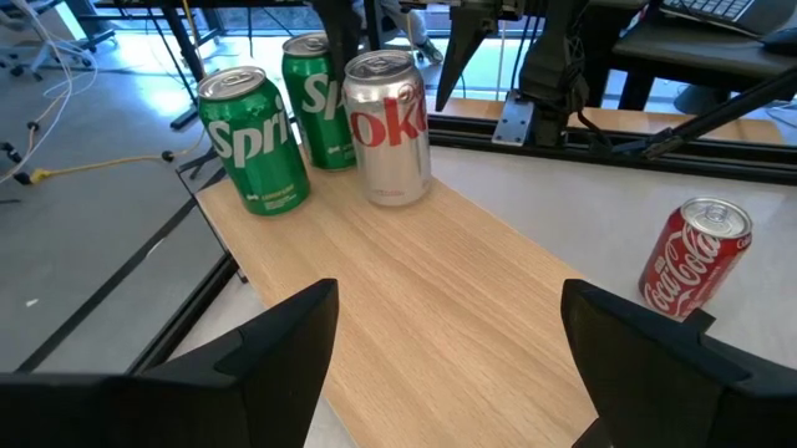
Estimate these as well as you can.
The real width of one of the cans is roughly 6.1 centimeters.
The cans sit 30.8 centimeters from the camera.
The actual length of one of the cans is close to 12.8 centimeters.
